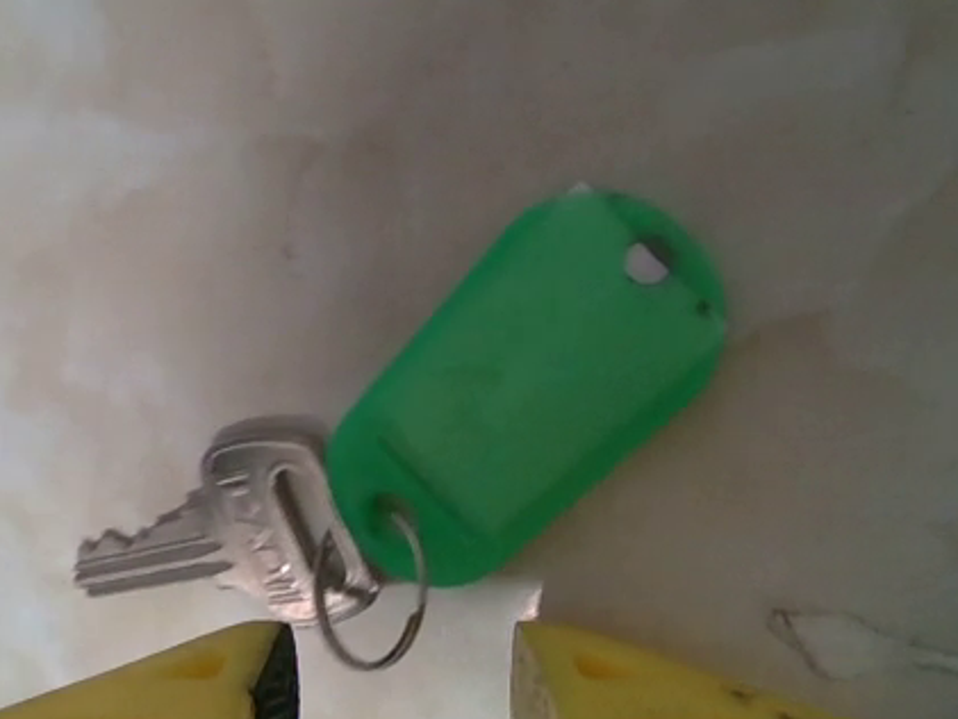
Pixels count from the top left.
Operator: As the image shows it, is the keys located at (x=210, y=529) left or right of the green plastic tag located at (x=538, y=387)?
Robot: left
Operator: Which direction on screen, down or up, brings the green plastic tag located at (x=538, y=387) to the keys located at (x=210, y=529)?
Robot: down
